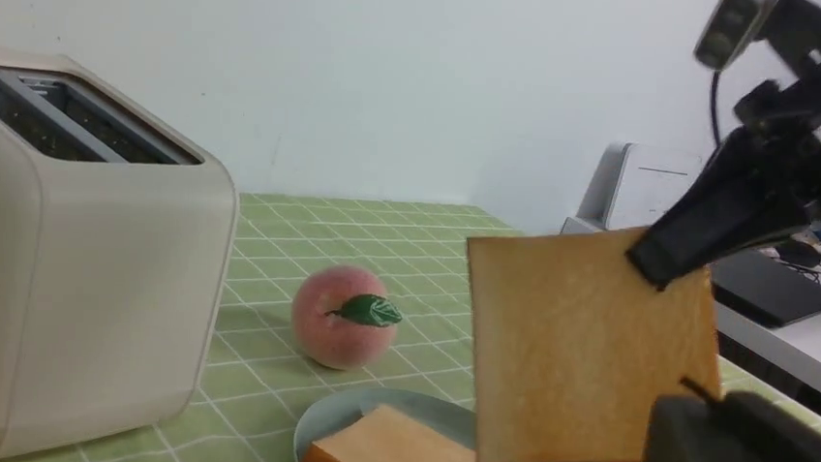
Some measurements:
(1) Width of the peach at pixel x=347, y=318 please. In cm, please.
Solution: 7.2 cm.
